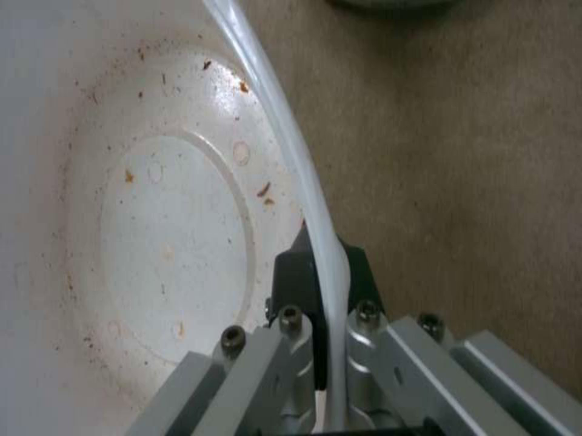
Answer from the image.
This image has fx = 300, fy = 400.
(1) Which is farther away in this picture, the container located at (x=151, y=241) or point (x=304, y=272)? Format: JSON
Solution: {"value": "container located at (x=151, y=241)"}
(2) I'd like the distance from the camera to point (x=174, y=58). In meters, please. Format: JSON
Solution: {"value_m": 0.17}
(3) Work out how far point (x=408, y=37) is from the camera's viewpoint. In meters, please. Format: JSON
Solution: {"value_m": 0.64}
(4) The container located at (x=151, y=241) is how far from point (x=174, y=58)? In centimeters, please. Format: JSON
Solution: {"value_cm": 9}
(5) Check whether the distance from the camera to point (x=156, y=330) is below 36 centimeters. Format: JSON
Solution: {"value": true}
